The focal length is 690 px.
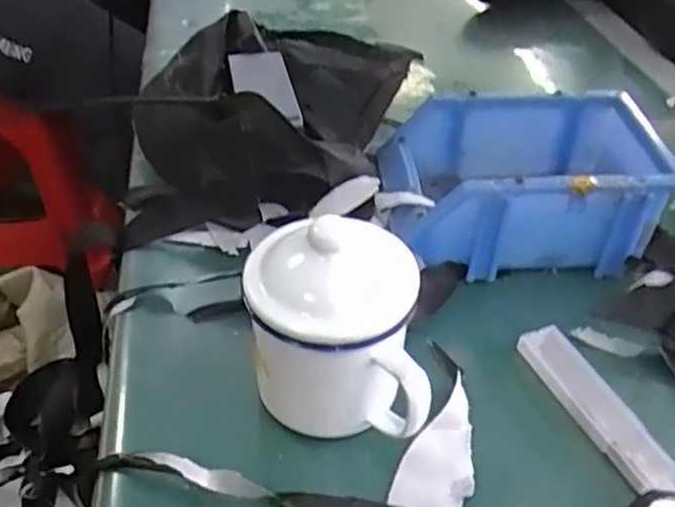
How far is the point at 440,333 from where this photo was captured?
1.384ft

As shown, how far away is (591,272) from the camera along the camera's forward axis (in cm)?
47.1

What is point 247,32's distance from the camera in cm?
60.7

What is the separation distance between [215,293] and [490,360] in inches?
6.89

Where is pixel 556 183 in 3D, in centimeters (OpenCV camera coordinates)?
(13.3, -4.2, 42.0)

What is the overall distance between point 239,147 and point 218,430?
0.204 meters

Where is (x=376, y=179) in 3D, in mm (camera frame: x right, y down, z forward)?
(26, -50, 469)

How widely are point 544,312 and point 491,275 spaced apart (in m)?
0.042

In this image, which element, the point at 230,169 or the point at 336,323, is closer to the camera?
the point at 336,323

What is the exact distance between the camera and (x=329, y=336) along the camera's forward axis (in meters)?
0.305

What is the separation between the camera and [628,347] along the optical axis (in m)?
0.412

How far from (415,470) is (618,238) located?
21.0 centimetres

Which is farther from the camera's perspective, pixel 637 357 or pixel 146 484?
pixel 637 357

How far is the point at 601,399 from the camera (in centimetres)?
37.2

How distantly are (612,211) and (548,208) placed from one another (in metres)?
0.041

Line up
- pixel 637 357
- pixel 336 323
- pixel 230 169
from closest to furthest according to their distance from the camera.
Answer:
1. pixel 336 323
2. pixel 637 357
3. pixel 230 169

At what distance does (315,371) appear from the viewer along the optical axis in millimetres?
348

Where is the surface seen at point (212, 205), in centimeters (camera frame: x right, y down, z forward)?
(-9.1, -3.5, 50.1)

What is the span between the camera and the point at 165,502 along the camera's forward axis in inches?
12.99

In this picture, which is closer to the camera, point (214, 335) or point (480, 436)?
point (480, 436)

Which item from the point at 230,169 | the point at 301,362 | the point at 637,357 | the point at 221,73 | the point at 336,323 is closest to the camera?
the point at 336,323

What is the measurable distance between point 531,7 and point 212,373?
25.91 inches

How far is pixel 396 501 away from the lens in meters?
0.331
